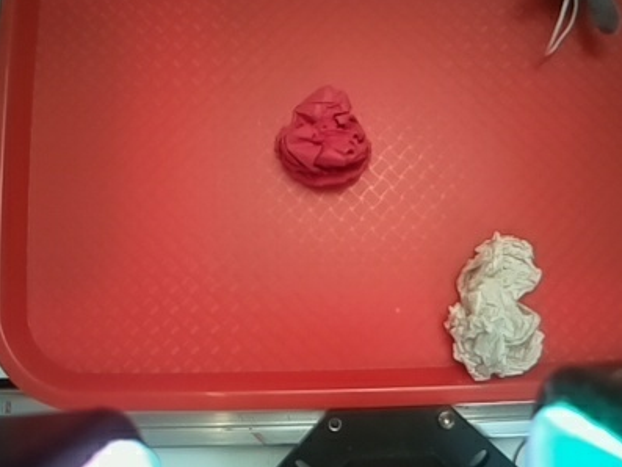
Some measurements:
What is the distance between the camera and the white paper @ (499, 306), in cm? 26.2
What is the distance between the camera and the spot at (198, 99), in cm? 31.3
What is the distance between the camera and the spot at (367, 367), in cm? 29.0
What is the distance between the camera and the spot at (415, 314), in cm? 29.2
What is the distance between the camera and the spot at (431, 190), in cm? 29.8
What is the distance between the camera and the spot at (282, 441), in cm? 28.7
